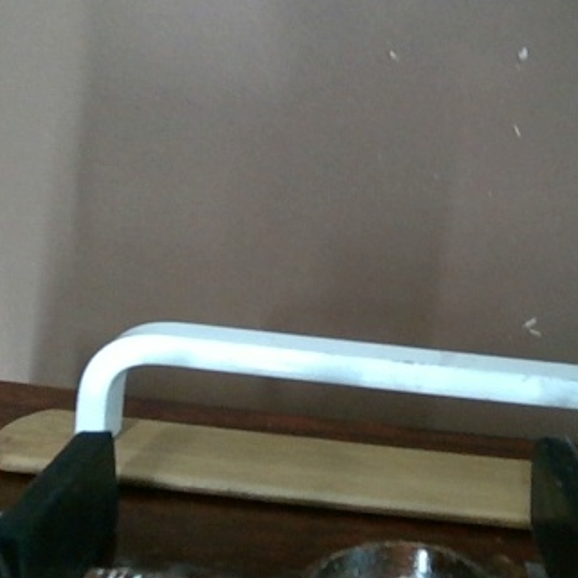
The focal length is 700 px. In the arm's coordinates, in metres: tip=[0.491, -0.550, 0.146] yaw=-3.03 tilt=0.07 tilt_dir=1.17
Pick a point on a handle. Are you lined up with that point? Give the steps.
Handle: at (173, 344)
Spot straight below the gripper: (358, 295)
Gap right in the picture ≈ -0.039 m
Gap up in the picture ≈ 0.027 m, ignoring height (the point only appears below the landing spot because of the viewpoint)
Picture right, in the arm's axes = (cos(yaw), sin(yaw)) = (cos(-3.03), sin(-3.03)) = (-0.994, -0.111)
Picture up, in the arm's axes = (-sin(yaw), cos(yaw)) = (0.111, -0.994)
Move = gap right × picture right + gap up × picture up = -0.039 × (-0.994, -0.111) + 0.027 × (0.111, -0.994) = (0.042, -0.023) m
Target = tip + move = (0.491, -0.550) + (0.042, -0.023) = (0.533, -0.573) m
Distance to move = √(0.042² + (-0.023)²) = 0.048 m
Lined up (within 0.02 m)? 0.048 ≥ 0.02, so no
